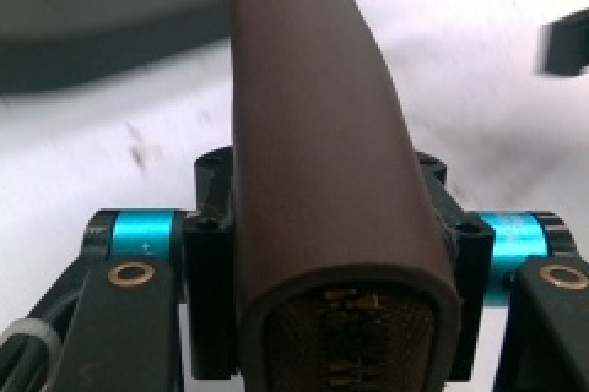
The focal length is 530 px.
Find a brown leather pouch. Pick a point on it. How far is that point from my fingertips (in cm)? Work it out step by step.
Where the fingertips would meet: at (313, 221), depth ≈ 11.4 cm
Brown leather pouch: at (344, 290), depth ≈ 7.0 cm
Forward = object depth - fingertip depth = 7.0 - 11.4 = -4.4 cm
Right of the fingertips ≈ 0.0 cm
Down from the fingertips ≈ 0.6 cm
Distance = sqrt(forward^2 + right^2 + down^2) = sqrt((-4.4)^2 + 0.0^2 + 0.6^2) = 4.4 cm
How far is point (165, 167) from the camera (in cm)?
21.2
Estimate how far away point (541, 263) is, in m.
0.08
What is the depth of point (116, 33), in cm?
22.3
